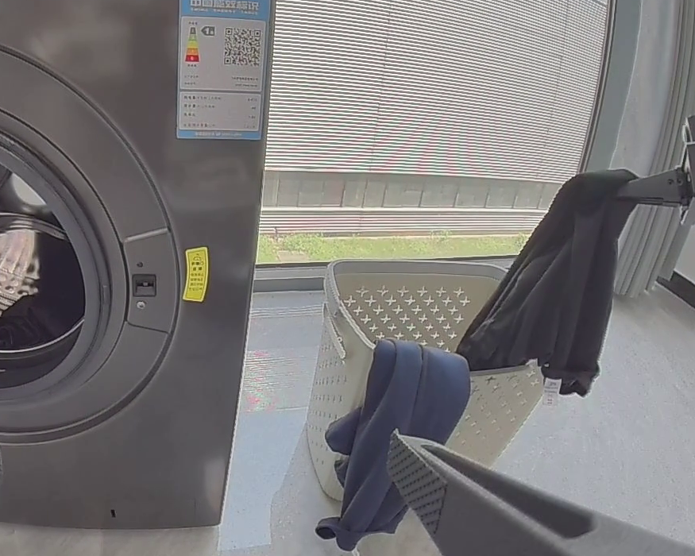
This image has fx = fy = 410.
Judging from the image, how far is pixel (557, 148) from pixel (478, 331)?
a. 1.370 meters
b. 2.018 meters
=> a
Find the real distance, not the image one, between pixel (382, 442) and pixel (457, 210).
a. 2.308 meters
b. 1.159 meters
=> b
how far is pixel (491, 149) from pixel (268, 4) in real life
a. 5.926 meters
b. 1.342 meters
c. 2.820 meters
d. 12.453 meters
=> b
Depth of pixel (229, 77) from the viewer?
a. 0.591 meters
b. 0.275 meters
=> b
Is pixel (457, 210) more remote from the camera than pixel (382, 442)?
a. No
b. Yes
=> b
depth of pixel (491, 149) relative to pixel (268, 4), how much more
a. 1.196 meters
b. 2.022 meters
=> a
